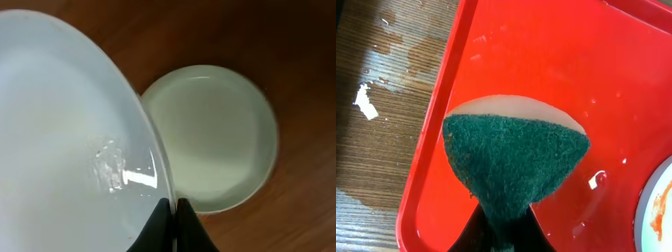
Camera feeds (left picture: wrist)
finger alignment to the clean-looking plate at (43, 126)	left by 7.9 centimeters; up by 1.4 centimeters
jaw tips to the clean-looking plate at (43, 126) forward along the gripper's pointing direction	5.1 centimeters
